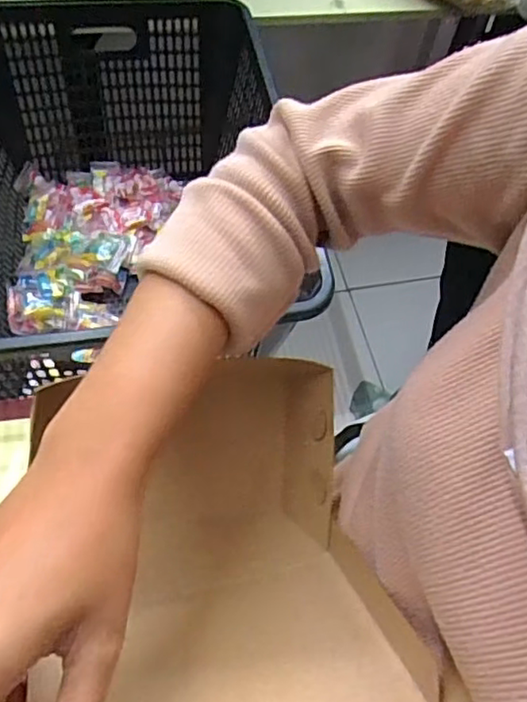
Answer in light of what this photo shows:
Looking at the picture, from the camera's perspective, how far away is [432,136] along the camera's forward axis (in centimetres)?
26.0

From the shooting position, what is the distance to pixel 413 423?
27.7 cm

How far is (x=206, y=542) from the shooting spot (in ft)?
1.296

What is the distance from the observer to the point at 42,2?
2.764 ft

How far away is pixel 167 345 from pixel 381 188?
0.123 meters

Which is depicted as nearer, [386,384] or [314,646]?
[314,646]

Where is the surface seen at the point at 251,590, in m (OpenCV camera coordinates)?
(-0.007, 0.134, 0.372)

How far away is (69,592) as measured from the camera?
22.9 cm

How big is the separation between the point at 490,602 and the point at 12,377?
0.531 metres

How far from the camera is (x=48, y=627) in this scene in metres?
0.223

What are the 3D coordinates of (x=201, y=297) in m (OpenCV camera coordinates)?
(-0.029, -0.025, 0.283)

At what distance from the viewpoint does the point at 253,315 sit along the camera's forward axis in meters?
0.304

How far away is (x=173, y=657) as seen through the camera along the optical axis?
0.331 metres

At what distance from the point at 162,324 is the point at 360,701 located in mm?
203

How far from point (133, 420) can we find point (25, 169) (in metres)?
0.883

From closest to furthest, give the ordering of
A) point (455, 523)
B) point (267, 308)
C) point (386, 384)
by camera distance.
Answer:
point (455, 523) → point (267, 308) → point (386, 384)

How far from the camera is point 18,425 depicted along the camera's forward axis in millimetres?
647

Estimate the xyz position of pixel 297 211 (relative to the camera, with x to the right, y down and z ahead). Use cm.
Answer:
(1.7, -7.1, 30.7)

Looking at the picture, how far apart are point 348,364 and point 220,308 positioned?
1.140m

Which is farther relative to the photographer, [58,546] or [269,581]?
[269,581]

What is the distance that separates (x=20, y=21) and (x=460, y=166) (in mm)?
827

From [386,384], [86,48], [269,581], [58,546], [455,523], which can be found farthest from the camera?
[386,384]

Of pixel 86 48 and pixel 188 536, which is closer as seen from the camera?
pixel 188 536
